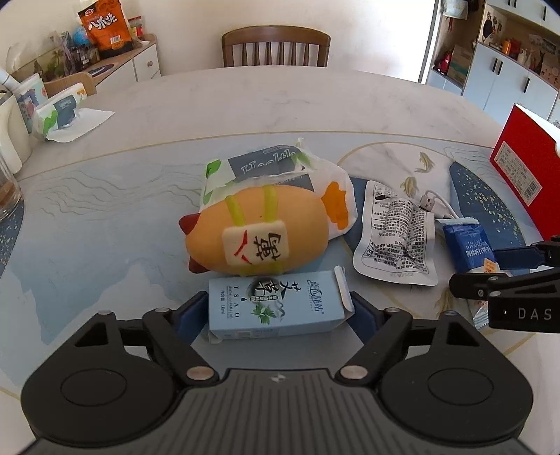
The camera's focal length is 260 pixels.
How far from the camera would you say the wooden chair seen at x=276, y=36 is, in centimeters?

87.0 cm

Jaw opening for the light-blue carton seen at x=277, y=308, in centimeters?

3.1 cm

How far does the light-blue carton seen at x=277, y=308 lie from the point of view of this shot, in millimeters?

124 mm

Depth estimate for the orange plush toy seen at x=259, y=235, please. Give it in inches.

4.7 in

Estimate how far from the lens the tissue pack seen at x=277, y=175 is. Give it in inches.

6.4 in

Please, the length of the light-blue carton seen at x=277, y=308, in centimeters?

7.1 cm

